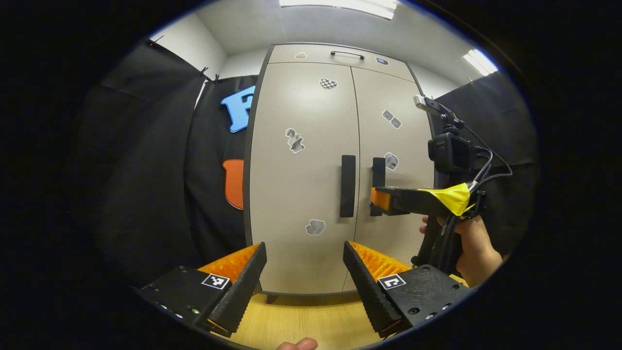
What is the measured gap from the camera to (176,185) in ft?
1.79

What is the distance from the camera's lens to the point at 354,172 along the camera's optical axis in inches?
11.97

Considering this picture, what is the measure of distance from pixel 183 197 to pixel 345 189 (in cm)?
77.6

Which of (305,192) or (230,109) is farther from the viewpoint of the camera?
(230,109)

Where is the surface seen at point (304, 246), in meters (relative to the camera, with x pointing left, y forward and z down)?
(0.011, 0.333, 0.185)

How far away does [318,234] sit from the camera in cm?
33.4

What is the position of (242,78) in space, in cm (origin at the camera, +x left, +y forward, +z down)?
(43.7, 74.2, -72.9)

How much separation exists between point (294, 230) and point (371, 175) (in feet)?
0.74

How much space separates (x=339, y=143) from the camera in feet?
1.10

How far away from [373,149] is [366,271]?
31.6 cm

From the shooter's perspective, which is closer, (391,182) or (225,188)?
(391,182)

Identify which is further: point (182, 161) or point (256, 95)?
point (182, 161)

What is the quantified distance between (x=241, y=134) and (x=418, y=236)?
0.90 m

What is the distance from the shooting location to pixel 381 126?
1.118ft

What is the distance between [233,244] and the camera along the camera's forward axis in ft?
2.25

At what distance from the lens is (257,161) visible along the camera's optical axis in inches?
12.69

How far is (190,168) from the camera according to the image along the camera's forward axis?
654 mm

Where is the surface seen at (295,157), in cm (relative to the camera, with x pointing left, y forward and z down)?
(3.0, 32.9, -5.0)

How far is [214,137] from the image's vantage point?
0.70 meters

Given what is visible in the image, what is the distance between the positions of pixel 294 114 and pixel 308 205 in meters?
0.23

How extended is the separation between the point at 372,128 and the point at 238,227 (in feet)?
2.48
